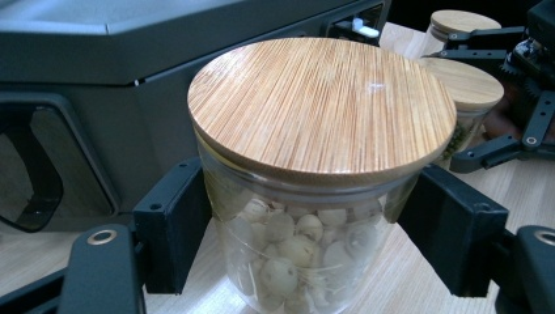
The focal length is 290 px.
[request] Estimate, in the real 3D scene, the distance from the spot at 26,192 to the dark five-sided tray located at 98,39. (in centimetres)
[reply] 10.3
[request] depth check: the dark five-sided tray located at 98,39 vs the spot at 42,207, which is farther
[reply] spot at 42,207
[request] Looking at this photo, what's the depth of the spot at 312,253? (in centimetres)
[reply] 6.7
